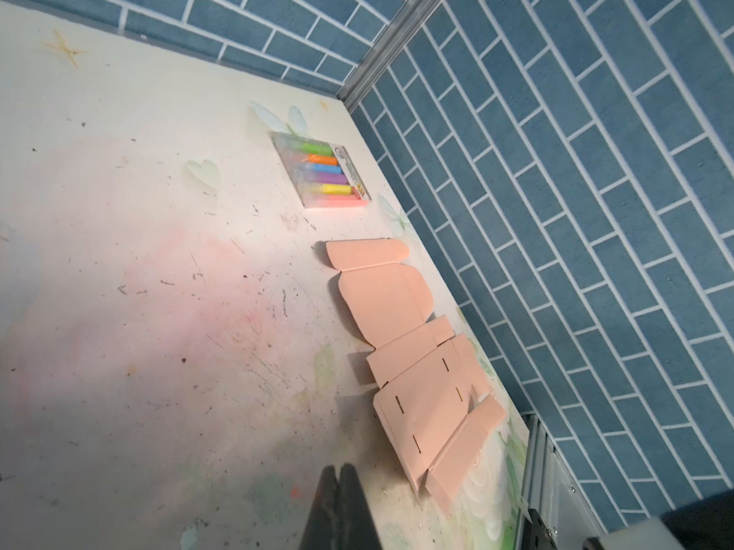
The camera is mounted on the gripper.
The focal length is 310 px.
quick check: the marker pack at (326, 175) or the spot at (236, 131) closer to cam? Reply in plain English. The spot at (236, 131) is closer to the camera.
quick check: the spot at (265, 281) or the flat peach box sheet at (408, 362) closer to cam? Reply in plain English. The spot at (265, 281) is closer to the camera.
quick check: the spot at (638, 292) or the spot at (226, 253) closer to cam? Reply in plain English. The spot at (226, 253) is closer to the camera.
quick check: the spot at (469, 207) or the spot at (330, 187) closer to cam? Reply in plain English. The spot at (330, 187) is closer to the camera.
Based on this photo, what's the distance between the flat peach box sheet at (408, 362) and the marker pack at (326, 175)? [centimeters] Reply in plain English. About 26.9 centimeters apart.
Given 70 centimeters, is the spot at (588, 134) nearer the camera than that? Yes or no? Yes
